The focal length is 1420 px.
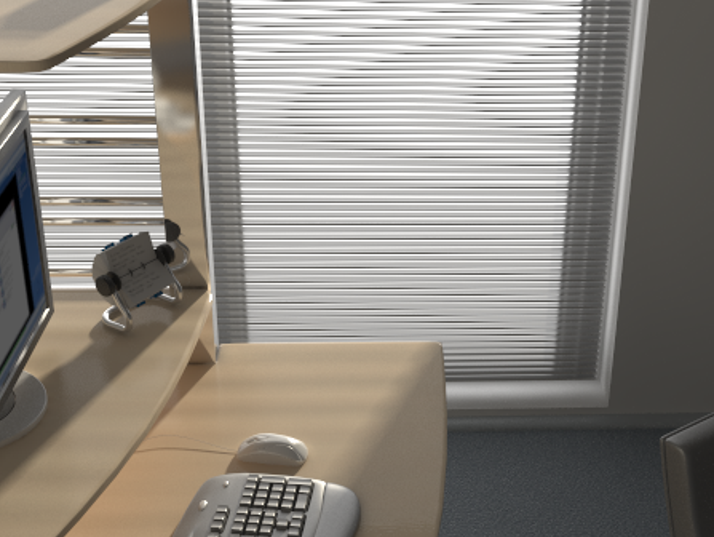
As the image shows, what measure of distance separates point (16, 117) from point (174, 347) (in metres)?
0.45

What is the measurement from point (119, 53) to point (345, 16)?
0.99m

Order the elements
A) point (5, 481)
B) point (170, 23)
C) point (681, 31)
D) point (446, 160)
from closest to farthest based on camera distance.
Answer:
point (5, 481)
point (170, 23)
point (681, 31)
point (446, 160)

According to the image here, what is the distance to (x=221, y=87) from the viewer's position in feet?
11.0

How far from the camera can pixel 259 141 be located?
11.2 feet

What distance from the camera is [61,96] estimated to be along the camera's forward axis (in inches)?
133

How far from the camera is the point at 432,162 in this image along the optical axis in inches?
136

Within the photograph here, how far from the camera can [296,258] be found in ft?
11.7

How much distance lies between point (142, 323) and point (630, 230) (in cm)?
147

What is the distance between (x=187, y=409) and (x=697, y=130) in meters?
1.51

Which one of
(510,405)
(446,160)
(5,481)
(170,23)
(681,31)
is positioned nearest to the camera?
(5,481)

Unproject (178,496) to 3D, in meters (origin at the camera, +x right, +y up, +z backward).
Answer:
(-0.28, -0.36, -2.27)

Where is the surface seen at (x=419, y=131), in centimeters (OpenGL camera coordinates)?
(15, 33, -341)

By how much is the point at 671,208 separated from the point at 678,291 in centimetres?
24

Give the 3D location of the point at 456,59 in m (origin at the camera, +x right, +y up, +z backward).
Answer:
(0.23, 0.49, -3.32)

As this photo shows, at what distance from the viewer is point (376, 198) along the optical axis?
349 cm

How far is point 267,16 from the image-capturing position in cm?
327

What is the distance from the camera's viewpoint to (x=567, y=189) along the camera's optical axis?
3.49m

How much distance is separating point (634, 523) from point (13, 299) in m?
1.76

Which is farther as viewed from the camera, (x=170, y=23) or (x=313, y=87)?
(x=313, y=87)

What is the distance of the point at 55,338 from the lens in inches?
94.3

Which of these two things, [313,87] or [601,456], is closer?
[313,87]
